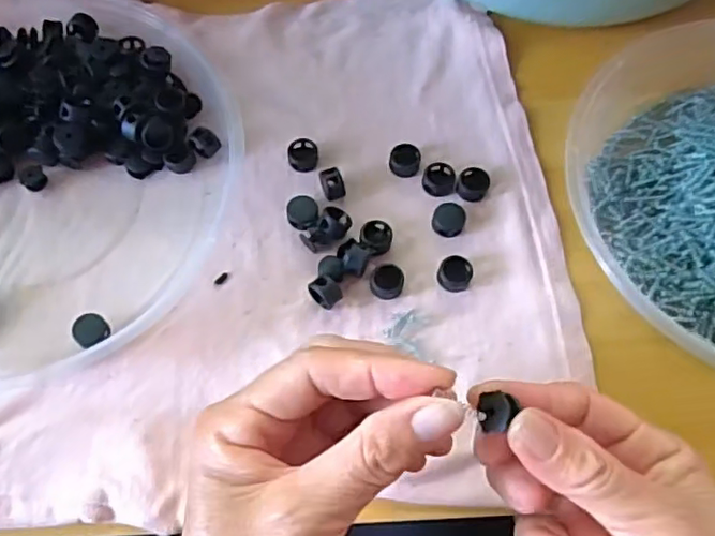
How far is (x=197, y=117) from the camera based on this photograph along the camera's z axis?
0.37m

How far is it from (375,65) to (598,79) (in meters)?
0.13

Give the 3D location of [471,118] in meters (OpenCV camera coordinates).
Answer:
(0.065, -0.086, 0.378)

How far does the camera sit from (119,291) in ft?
1.08

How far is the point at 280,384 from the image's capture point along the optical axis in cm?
21.5

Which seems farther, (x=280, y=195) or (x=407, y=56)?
(x=407, y=56)

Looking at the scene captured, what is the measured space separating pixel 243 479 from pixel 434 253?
176mm

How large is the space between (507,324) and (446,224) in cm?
6.0

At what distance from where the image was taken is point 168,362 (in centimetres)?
31.8

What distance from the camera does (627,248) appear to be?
342 millimetres

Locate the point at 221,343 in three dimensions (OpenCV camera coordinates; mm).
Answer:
(-69, 38, 324)

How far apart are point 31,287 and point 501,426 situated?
250 mm

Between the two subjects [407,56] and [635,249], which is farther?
[407,56]

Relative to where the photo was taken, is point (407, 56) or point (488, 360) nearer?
point (488, 360)

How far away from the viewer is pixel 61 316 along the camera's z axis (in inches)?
12.65

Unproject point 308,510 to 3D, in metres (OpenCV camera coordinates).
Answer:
(-0.015, 0.074, 0.198)

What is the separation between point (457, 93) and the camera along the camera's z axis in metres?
0.39

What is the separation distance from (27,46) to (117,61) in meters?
0.05

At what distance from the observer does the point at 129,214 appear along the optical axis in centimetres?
35.0

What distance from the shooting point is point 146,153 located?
351 mm

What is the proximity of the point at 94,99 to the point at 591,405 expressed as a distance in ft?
0.95
